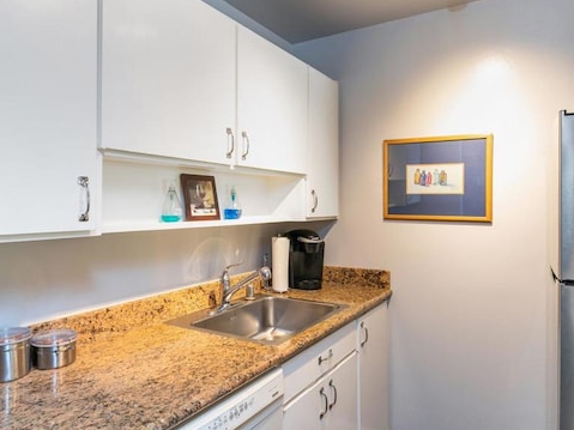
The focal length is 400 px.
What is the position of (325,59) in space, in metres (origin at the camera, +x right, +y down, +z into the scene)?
(0.24, -1.00, 2.58)

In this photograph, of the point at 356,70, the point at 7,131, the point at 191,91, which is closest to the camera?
the point at 7,131

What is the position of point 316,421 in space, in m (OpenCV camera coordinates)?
(0.12, 0.81, 1.60)

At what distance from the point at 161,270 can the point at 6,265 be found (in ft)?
1.99

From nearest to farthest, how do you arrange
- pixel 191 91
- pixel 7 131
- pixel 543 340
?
pixel 7 131, pixel 191 91, pixel 543 340

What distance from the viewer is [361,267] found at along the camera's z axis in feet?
8.13

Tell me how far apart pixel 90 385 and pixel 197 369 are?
0.29 m

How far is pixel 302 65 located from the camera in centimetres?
211

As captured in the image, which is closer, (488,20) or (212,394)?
(212,394)

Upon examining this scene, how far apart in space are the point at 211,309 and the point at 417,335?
47.6 inches

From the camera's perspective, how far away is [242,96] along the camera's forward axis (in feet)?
5.56

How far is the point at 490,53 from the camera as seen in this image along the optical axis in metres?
2.12

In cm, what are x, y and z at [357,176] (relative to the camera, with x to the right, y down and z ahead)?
(43, -23, 248)

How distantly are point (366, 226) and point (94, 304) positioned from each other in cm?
156

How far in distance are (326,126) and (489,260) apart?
44.9 inches

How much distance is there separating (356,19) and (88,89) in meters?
1.73

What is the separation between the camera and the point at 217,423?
41.5 inches

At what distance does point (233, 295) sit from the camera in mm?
2108

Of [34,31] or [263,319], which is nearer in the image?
[34,31]

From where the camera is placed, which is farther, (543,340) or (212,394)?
(543,340)

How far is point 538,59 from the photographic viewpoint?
202cm

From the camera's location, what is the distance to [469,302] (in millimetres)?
2200

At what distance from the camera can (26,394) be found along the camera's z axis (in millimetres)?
1031
